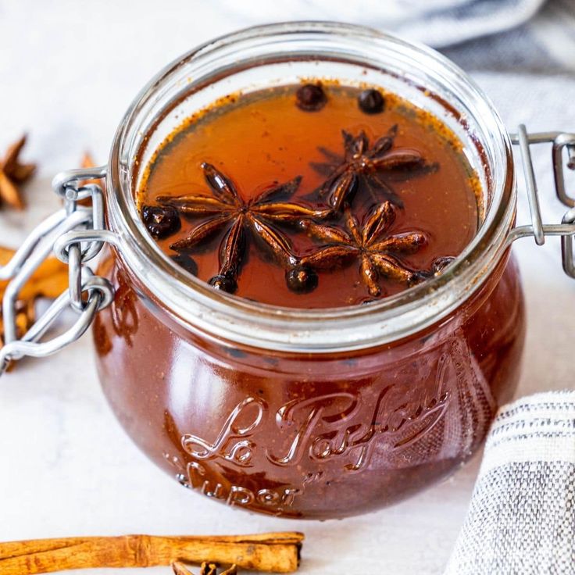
Question: How wide does the hand have to open to take the syrup in jar in mm?
Answer: 98 mm

Question: The clear glass jar body at (309,362) — how wide is it in reality in mm?
Answer: 99 mm

Question: How long would the floating star anise at (241,222) be if I held it up to a ruler in mm?
Answer: 41 mm

Question: What's the depth to the syrup in jar in mm?
Answer: 354 mm

